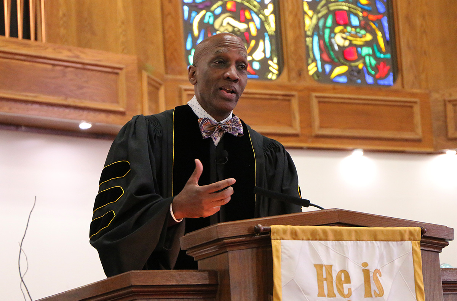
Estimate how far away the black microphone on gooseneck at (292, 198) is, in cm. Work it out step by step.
Edge pixels: (253, 190), (324, 208)
Physical span ~ 22.8 cm
Span in pixels = sqrt((324 - 253)**2 + (208 - 190)**2) = 73 px
Focal length ~ 1240 px
Depth = focal length * physical span / span in pixels = 1240 * 22.8 / 73 = 387.3 cm
